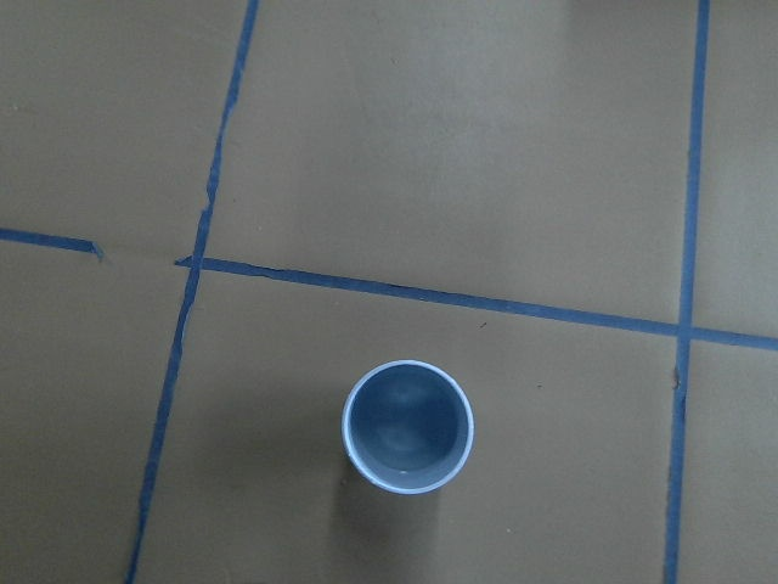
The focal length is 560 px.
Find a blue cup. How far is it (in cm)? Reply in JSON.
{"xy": [409, 428], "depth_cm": 42.6}
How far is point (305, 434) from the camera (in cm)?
43.9
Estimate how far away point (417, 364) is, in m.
0.343
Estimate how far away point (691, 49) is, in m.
0.490
